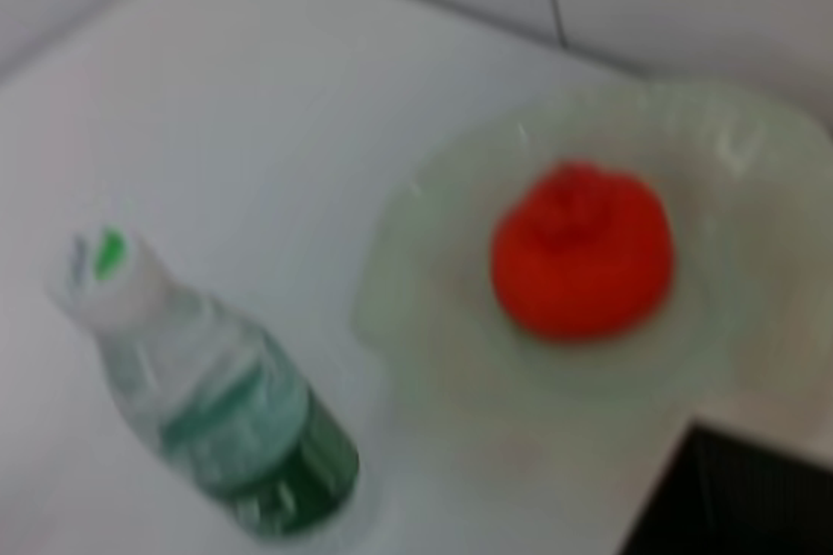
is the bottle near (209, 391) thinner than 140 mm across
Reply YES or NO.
YES
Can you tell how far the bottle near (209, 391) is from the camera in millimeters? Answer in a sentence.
By my estimate, the bottle near (209, 391) is 312 mm from the camera.
